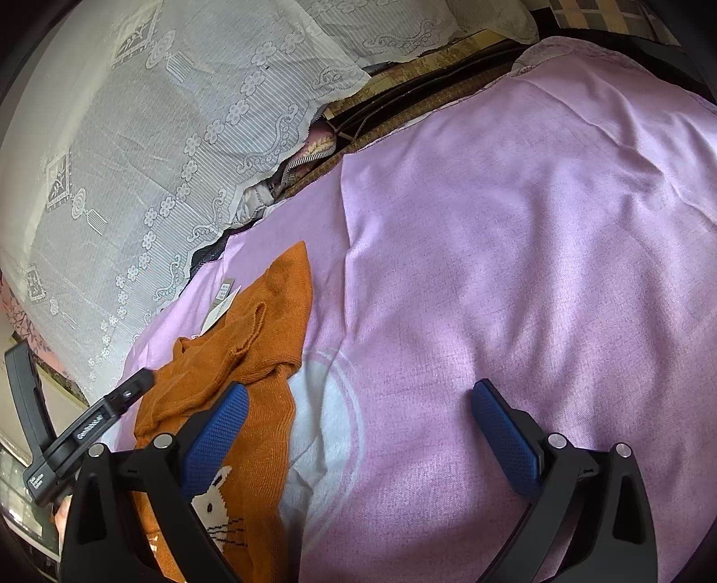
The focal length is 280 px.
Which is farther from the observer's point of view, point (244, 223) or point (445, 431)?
point (244, 223)

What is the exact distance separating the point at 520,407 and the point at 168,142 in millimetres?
672

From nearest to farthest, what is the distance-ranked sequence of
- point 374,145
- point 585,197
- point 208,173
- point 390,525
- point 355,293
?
point 390,525, point 585,197, point 355,293, point 374,145, point 208,173

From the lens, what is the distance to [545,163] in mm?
150

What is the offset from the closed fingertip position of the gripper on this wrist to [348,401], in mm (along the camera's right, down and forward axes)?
(-8, 13, 5)

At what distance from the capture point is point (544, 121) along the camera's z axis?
166mm

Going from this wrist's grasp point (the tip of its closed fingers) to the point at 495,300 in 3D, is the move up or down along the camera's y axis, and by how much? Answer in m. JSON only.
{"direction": "up", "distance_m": 0.038}

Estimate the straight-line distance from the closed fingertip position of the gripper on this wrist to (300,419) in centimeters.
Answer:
5.1

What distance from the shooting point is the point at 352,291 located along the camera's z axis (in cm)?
19.2

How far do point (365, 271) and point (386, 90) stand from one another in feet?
1.364

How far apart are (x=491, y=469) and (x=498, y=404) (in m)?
0.025

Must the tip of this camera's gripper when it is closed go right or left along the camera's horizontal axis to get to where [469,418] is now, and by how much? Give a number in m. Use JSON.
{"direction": "right", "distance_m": 0.041}

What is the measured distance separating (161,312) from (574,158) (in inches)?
30.27

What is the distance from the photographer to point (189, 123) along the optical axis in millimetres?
379

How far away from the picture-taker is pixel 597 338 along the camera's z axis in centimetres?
7.8

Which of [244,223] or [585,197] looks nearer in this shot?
[585,197]

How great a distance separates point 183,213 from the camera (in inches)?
20.25

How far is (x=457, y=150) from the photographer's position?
211 mm

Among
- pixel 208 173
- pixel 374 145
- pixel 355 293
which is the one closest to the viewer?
pixel 355 293

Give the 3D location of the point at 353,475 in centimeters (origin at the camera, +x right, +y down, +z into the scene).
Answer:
(-0.3, 7.5, 10.4)

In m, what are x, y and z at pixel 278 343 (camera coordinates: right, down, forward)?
(-0.057, 0.026, 0.182)

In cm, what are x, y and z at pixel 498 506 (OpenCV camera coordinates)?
(4.6, 6.8, 6.6)

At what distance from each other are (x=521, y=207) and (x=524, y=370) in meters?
0.108

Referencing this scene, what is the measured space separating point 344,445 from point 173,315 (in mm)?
488

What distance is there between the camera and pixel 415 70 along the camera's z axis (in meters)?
0.355

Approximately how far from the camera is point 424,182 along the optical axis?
214 mm

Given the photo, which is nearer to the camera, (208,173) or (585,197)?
(585,197)
